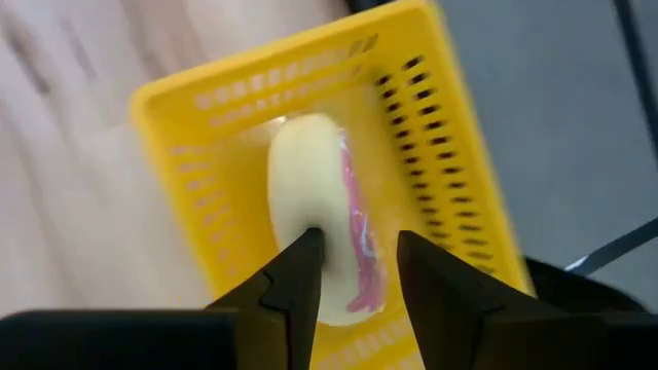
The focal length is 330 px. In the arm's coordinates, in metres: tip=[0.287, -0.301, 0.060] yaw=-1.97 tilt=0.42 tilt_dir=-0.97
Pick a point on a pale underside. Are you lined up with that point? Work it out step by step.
Pale underside: pixel (307, 210)
Where the gripper would land: (360, 243)
Gap right in the image ≈ -0.017 m
Gap up in the image ≈ 0.011 m
Image right, in the arm's axes = (cos(yaw), sin(yaw)) = (cos(-1.97), sin(-1.97)) = (-0.389, -0.921)
Image up, in the arm's axes = (-sin(yaw), cos(yaw)) = (0.921, -0.389)
Move = gap right × image right + gap up × image up = -0.017 × (-0.389, -0.921) + 0.011 × (0.921, -0.389) = (0.017, 0.011) m
New position = tip + move = (0.287, -0.301) + (0.017, 0.011) = (0.304, -0.290) m
Distance to move = √(0.017² + 0.011²) = 0.02025 m
Lined up (within 0.02 m)? 0.02025 ≥ 0.02, so no
